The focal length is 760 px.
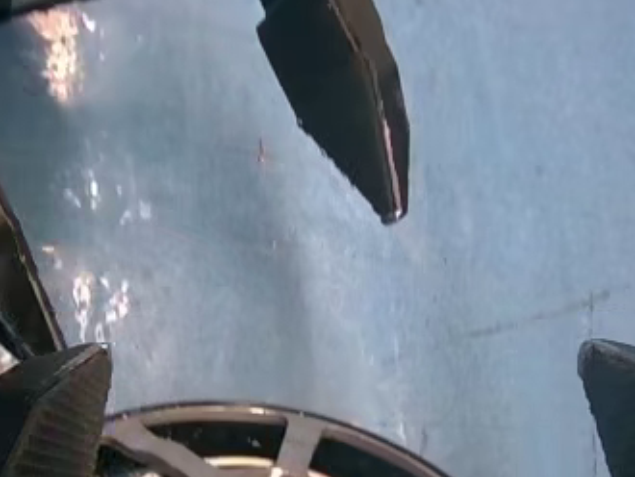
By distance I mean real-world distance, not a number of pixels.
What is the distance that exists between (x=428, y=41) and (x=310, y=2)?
13.8 cm

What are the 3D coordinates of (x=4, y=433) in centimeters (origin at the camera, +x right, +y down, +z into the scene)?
(-3.0, 1.9, 7.0)

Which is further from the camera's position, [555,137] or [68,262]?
[555,137]

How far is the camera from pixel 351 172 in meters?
0.162

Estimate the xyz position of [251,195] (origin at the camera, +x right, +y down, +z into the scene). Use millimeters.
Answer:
(-19, -12, 216)

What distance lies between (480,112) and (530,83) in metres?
0.036

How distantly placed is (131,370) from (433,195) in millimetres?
124

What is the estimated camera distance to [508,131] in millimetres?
285

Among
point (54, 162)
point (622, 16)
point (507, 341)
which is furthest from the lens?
point (622, 16)

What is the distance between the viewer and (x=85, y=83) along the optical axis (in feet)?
0.671

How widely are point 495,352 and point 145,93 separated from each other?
129mm

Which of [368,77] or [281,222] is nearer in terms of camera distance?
[368,77]

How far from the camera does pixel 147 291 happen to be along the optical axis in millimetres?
186

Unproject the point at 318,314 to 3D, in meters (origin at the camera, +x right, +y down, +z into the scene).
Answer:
(0.000, 0.021, 0.210)

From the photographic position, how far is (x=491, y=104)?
0.288 m

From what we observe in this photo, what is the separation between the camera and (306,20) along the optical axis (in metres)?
0.159

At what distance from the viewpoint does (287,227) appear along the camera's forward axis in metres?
0.218

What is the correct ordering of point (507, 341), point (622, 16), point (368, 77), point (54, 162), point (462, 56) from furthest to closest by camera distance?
point (622, 16)
point (462, 56)
point (507, 341)
point (54, 162)
point (368, 77)

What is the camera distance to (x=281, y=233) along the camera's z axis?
0.216 meters

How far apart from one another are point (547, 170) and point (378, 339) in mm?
110

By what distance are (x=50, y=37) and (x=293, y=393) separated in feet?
0.377

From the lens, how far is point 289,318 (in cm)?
20.4
